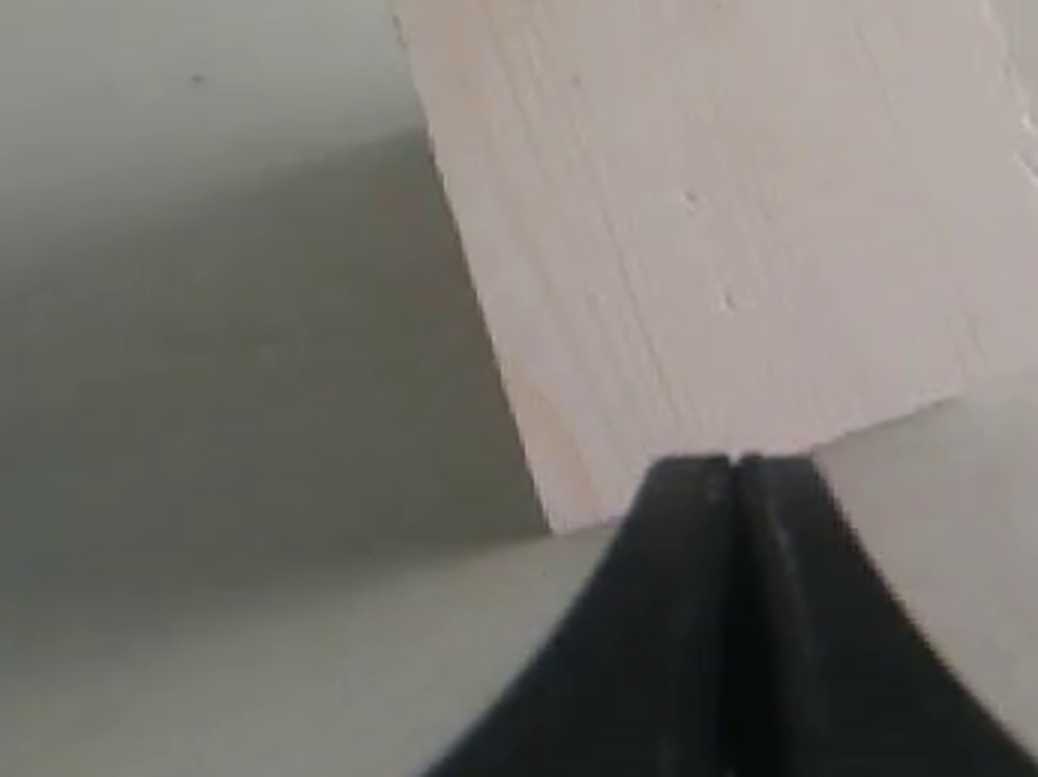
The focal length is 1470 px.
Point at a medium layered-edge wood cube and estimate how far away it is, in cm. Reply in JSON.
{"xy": [748, 172], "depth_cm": 19.5}
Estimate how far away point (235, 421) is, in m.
0.258
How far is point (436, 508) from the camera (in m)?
0.258
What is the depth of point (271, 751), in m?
0.246
